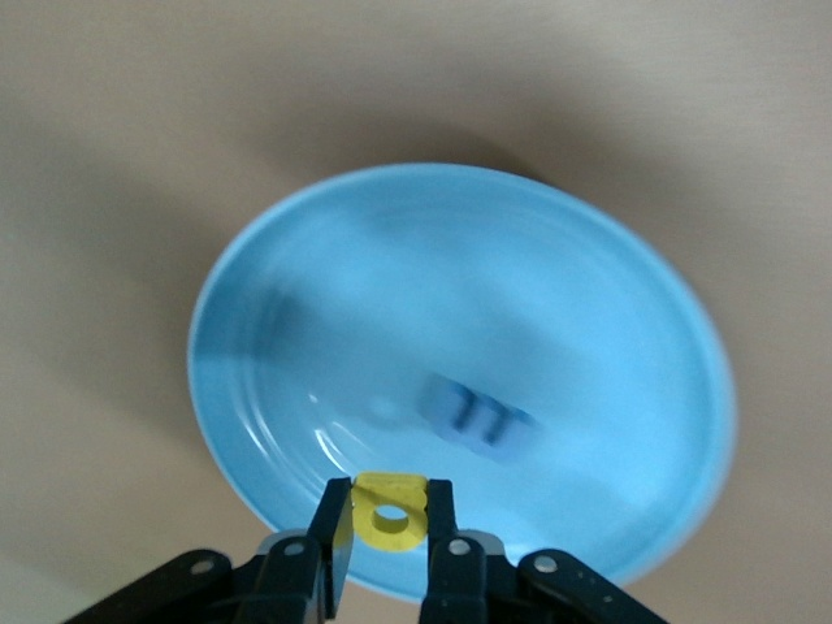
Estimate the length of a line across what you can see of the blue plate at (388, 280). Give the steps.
True size ≈ 20.3 cm
Edge pixels: (194, 319), (733, 404)
Size in pixels = sqrt((733 - 194)^2 + (404 - 319)^2) = 546 px
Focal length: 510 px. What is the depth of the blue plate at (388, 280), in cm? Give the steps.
Depth = focal length * true size / size in pixels = 510 * 20.3 / 546 = 19.0 cm
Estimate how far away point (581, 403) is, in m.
0.19
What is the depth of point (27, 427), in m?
0.27
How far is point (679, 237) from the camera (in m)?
0.17
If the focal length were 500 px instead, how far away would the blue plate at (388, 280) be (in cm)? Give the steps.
Depth = focal length * true size / size in pixels = 500 * 20.3 / 546 = 18.6 cm
